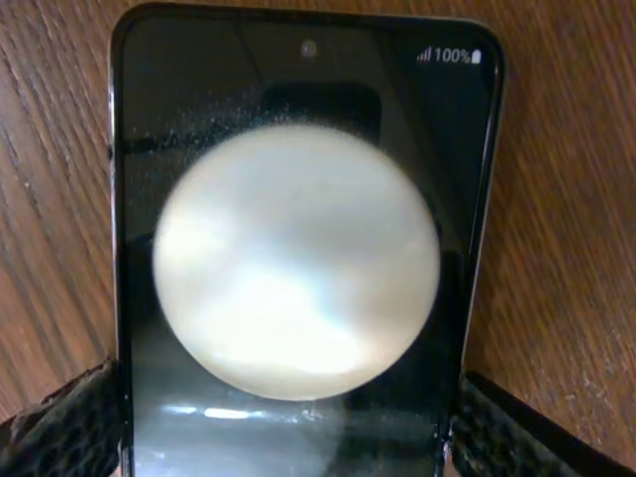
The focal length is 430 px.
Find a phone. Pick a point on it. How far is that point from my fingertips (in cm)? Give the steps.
Where the fingertips would meet: pixel (290, 391), depth ≈ 9.5 cm
Phone: pixel (224, 72), depth ≈ 7.7 cm
Forward = object depth - fingertip depth = 7.7 - 9.5 = -1.8 cm
Right of the fingertips ≈ -1.2 cm
Down from the fingertips ≈ -6.4 cm
Total distance = √(forward² + right² + down²) = √((-1.8)² + (-1.2)² + (-6.4)²) = 6.8 cm
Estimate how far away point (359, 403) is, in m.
0.089
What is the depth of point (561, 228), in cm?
9.1
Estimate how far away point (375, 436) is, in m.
0.091
